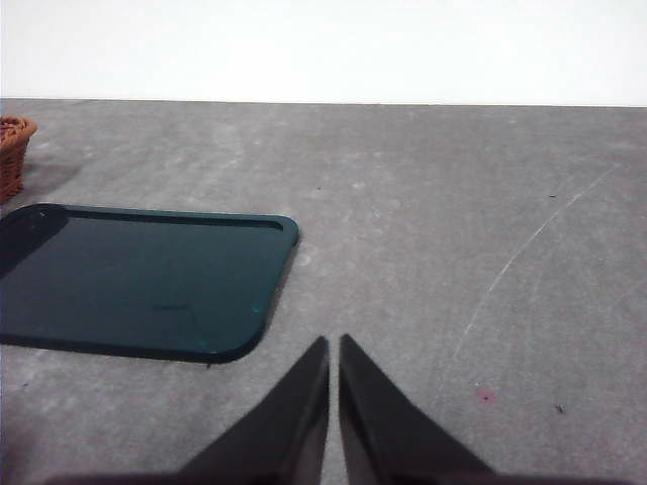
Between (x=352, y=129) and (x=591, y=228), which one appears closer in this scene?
(x=591, y=228)

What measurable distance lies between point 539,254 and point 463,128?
0.932ft

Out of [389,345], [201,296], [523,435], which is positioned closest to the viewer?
[523,435]

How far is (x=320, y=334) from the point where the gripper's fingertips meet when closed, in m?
0.17

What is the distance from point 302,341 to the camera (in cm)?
28.8

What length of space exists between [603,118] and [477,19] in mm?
214

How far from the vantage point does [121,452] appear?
0.747 feet

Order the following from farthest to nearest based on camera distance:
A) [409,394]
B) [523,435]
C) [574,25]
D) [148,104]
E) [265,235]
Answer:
[148,104] > [574,25] > [265,235] > [409,394] > [523,435]

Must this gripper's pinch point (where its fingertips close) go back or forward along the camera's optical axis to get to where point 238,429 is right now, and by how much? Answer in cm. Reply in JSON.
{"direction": "back", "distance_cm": 4.5}

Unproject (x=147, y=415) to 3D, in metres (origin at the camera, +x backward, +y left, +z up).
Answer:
(-0.245, 0.099, -0.093)

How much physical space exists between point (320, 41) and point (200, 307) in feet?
1.56

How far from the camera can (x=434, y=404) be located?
246 millimetres

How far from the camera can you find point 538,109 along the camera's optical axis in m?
0.65

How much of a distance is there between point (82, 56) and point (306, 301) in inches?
24.49

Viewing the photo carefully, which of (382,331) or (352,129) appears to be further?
(352,129)

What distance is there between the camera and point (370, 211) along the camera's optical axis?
1.389 feet

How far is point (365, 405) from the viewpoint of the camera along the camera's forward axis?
8.5cm

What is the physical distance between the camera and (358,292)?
32.6cm

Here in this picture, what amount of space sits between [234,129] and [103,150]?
0.16 meters

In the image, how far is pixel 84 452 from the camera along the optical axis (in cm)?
22.8

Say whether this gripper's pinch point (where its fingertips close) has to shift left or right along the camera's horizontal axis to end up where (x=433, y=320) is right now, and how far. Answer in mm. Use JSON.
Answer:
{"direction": "right", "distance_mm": 66}

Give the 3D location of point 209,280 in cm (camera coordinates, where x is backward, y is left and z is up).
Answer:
(-33.6, 9.0, -2.9)

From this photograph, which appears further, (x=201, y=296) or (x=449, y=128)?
(x=449, y=128)

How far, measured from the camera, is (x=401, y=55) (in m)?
0.64

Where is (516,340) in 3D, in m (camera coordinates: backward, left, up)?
(-0.285, -0.115, -0.062)

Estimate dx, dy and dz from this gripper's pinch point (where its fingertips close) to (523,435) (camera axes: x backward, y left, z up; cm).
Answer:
(-10.7, -9.5, -6.8)

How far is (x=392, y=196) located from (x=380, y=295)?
152 millimetres
